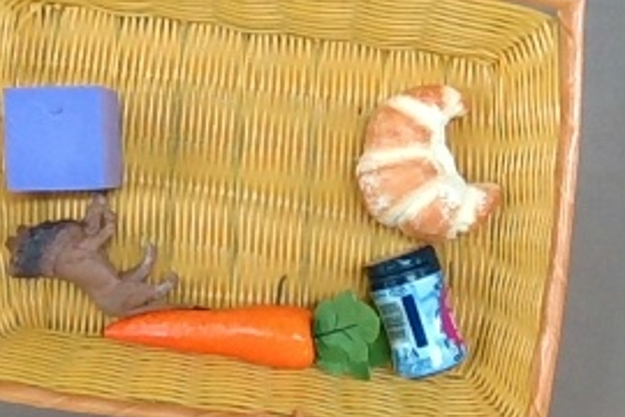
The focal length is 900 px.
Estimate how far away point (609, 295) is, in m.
0.61
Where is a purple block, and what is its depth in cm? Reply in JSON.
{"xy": [63, 130], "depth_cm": 54.0}
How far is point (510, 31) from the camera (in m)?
0.56
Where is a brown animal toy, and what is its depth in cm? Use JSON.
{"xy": [68, 251], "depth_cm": 58.7}
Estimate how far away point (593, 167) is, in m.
0.60
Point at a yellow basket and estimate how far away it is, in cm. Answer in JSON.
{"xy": [248, 61], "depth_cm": 59.1}
